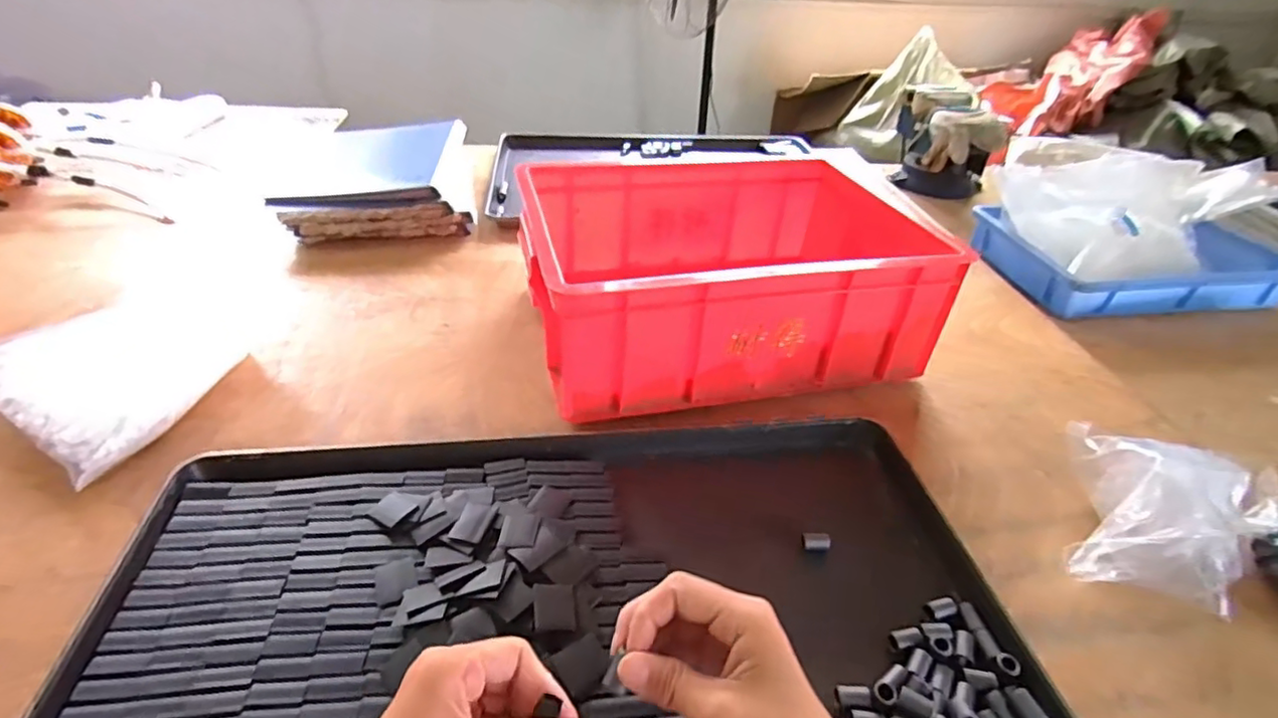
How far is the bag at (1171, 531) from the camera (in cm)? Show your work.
Edges: (1073, 460), (1277, 514)
Real span: about 16.5 cm
Apparent span = sqrt((1277 - 1073)^2 + (514 - 460)^2) = 211 px
Focal length: about 630 px
Distance from the camera = focal length * real span / apparent span = 630 * 16.5 / 211 = 49.3 cm
